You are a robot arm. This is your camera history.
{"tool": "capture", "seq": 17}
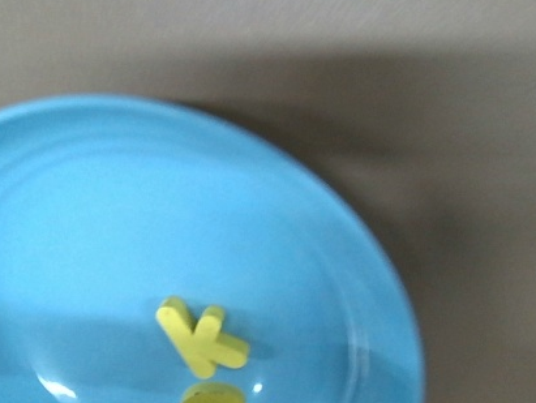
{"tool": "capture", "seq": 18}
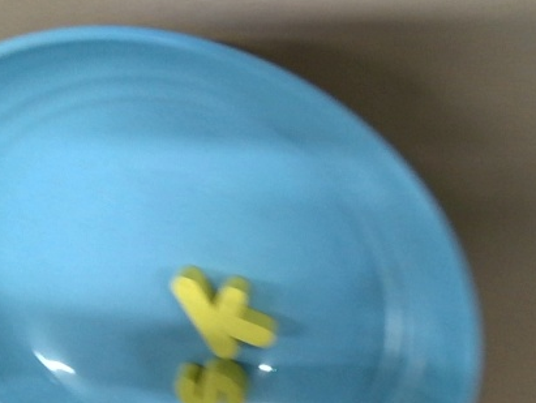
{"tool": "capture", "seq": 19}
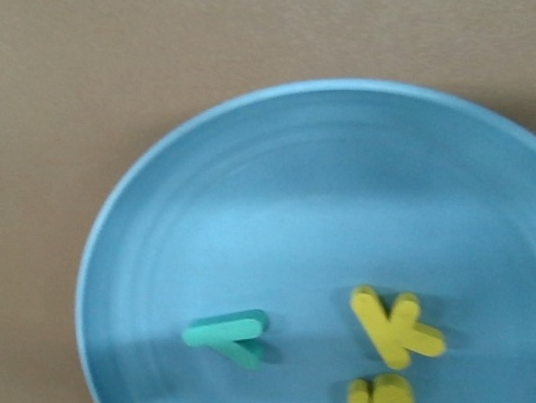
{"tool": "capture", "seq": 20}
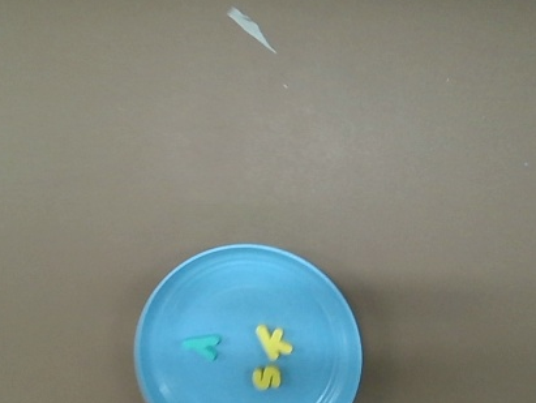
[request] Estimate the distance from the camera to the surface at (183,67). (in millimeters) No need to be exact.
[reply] About 455 millimetres.
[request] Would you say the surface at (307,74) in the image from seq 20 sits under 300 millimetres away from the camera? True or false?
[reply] false
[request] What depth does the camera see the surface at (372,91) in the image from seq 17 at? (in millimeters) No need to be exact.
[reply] Approximately 157 millimetres.
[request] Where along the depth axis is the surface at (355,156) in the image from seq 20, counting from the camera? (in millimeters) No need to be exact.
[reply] Roughly 447 millimetres.
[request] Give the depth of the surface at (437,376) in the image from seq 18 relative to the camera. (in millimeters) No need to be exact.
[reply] Estimated at 150 millimetres.
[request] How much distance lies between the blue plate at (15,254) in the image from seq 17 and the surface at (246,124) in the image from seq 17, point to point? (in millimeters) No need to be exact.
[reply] Close to 99 millimetres.
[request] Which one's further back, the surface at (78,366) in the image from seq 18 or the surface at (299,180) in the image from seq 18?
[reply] The surface at (78,366) in the image from seq 18 is further away.
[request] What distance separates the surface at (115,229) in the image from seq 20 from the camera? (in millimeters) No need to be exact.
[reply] I'd say 459 millimetres.
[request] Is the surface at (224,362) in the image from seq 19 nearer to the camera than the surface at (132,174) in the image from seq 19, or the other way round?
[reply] The surface at (132,174) in the image from seq 19 is nearer the lens.
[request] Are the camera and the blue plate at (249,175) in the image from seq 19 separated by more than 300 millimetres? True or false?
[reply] false
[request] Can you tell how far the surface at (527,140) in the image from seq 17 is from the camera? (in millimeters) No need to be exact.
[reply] Somewhere near 157 millimetres.
